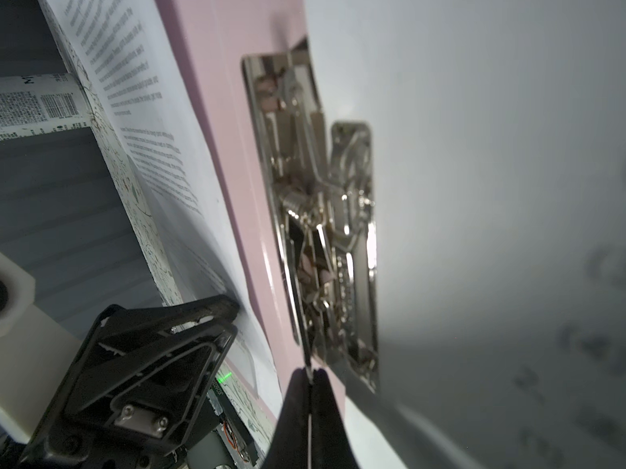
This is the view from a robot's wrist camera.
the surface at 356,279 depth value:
0.07 metres
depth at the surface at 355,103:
0.04 metres
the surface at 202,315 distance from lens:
0.16 metres
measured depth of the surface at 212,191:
0.12 metres
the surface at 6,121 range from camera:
0.28 metres
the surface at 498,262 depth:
0.04 metres
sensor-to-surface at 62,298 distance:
0.50 metres
